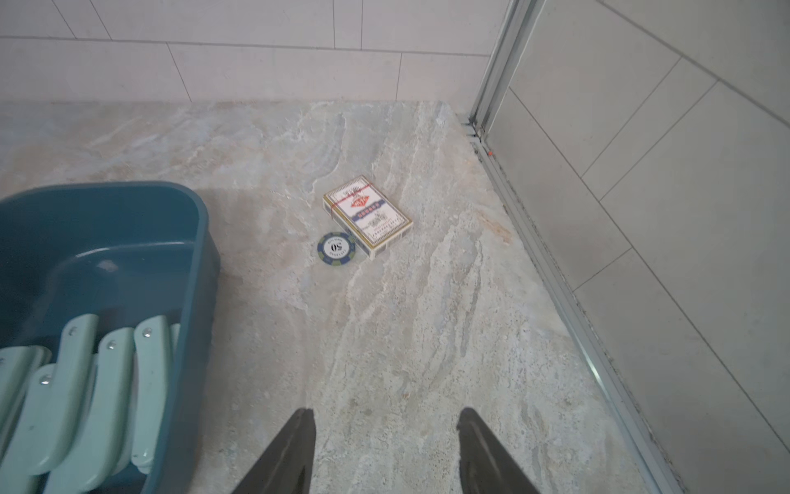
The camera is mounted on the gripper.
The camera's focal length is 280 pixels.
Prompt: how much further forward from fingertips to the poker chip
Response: 20.7 centimetres

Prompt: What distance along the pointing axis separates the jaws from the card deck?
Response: 22.9 centimetres

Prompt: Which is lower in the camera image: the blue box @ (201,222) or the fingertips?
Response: the fingertips

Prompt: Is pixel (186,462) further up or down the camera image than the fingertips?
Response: down

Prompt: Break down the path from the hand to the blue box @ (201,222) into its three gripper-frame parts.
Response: 14.7 centimetres left, then 1.3 centimetres up, then 14.6 centimetres forward

